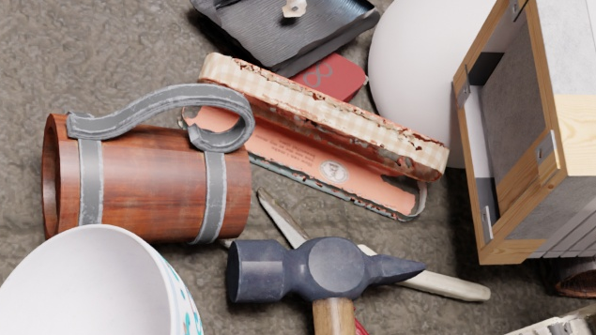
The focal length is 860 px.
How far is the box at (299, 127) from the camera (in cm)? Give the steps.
Edges: (199, 77), (439, 177)
True size ~ 18.1 cm
Size in the image = sqrt((439 - 199)**2 + (177 - 77)**2) = 260 px
Depth = focal length * true size / size in the image = 860 * 18.1 / 260 = 59.9 cm
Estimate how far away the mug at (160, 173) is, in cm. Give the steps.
Edges: (41, 172), (249, 171)
True size ~ 12.4 cm
Size in the image = sqrt((249 - 41)**2 + (172 - 171)**2) = 208 px
Depth = focal length * true size / size in the image = 860 * 12.4 / 208 = 51.3 cm
